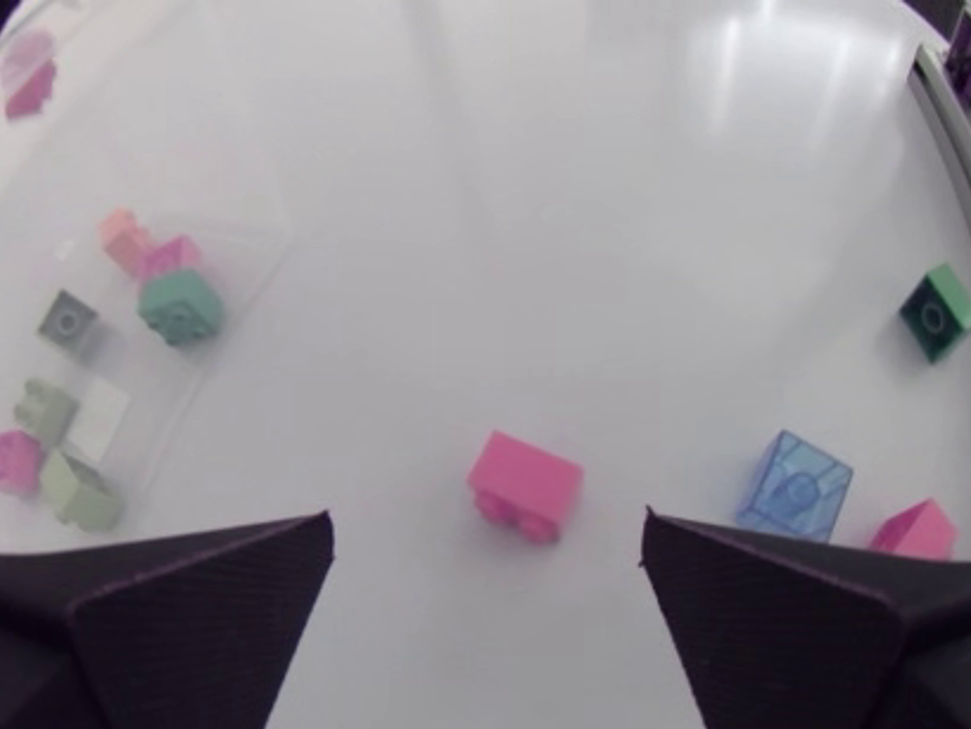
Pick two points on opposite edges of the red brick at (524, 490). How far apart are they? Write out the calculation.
Physical span ≈ 3.3 cm
Endpoints: (473, 468), (571, 511)
Span in the image = sqrt((571 - 473)^2 + (511 - 468)^2) = 107 px
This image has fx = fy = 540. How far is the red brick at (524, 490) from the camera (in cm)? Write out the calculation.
Distance = focal length * physical span / span in the image = 540 * 3.3 / 107 = 16.7 cm
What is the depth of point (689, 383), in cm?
19.9
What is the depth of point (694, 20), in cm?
32.2
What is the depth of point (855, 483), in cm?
17.1
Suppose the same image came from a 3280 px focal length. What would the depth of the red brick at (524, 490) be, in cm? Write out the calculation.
Distance = focal length * physical span / span in the image = 3280 * 3.3 / 107 = 101.2 cm
